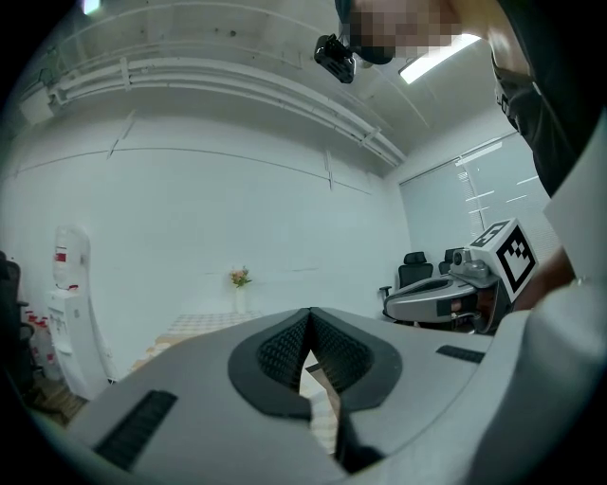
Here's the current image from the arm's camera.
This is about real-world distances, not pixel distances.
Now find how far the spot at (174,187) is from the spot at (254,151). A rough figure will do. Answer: 0.8 m.
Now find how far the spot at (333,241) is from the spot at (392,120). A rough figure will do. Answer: 2.8 m.
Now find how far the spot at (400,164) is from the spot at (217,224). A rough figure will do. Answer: 2.8 m.
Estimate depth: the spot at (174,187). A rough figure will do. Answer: 0.8 m.
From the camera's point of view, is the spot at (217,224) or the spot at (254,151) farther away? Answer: The spot at (254,151).
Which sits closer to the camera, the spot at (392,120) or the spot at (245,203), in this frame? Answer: The spot at (245,203).
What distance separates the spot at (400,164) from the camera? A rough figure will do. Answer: 2.0 m.
